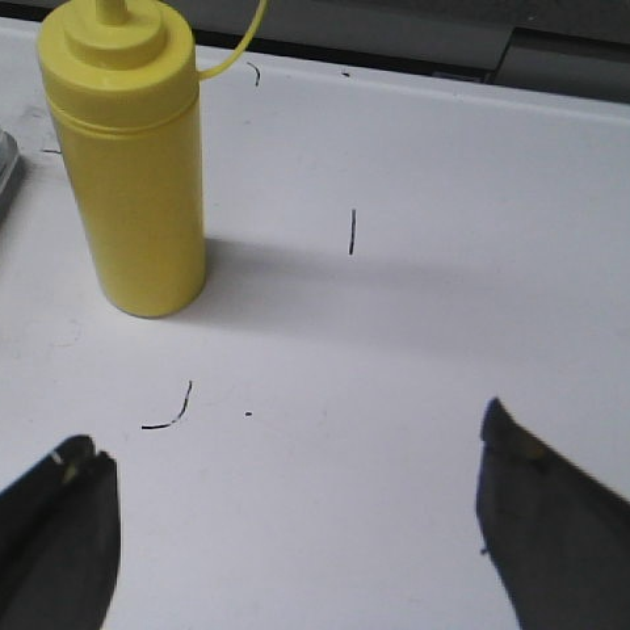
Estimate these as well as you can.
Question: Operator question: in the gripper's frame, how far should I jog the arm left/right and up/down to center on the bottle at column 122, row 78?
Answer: Left: 6.3 cm; up: 6.3 cm.

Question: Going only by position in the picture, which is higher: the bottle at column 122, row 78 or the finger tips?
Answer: The bottle at column 122, row 78.

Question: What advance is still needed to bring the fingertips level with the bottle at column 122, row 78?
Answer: About 15.7 cm.

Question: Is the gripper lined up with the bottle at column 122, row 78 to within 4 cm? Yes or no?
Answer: No.

